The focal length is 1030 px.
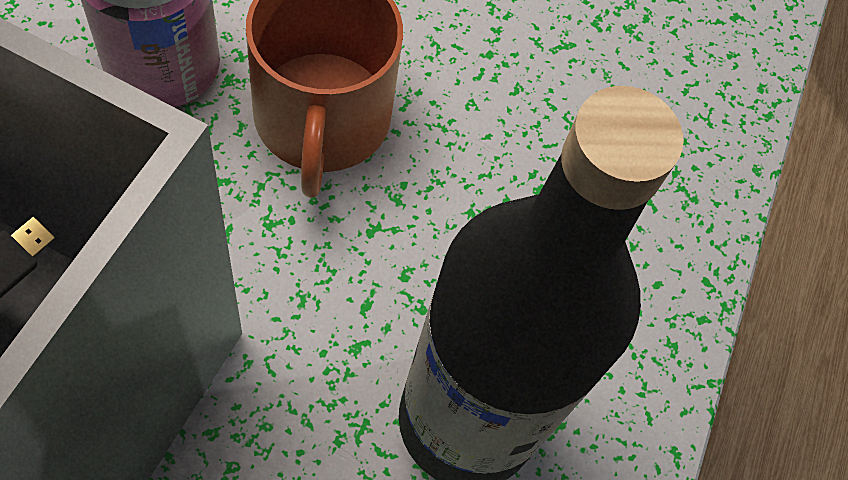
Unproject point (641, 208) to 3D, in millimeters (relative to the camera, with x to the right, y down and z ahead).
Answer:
(63, -9, 298)

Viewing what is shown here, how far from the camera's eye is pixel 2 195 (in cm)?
52.2

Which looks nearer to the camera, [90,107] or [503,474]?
[90,107]

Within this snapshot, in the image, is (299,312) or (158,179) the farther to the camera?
(299,312)

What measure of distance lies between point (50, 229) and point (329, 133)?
15.4 centimetres

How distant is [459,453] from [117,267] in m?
0.20

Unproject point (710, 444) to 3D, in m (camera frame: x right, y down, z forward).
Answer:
(0.372, 0.266, 1.334)

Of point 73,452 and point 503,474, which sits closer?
point 73,452

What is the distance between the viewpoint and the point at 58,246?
0.55 m

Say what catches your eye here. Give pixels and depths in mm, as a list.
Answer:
- bottle (537, 297): 340 mm
- plug (21, 252): 404 mm

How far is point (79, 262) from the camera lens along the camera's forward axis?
0.33m

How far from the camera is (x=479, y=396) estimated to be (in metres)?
0.40

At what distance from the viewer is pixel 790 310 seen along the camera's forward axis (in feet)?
4.68

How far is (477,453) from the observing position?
46.5 cm

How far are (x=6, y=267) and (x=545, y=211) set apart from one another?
21.9 centimetres

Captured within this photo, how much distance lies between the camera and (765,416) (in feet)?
4.46

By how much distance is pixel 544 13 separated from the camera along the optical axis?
2.195 ft

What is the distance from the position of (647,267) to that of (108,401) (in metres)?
0.33
